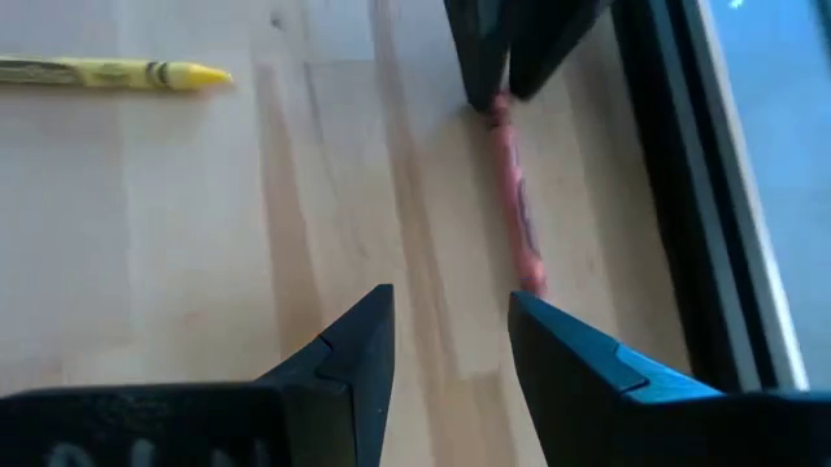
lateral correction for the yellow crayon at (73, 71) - 125 mm left
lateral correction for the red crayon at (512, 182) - 22 mm right
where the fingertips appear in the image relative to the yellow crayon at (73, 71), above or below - below
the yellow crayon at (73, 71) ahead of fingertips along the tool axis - 50 mm
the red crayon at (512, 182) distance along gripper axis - 53 mm
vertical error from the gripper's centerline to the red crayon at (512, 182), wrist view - 19 mm up
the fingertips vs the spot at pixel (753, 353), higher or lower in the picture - higher
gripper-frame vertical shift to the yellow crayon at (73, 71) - 57 mm up
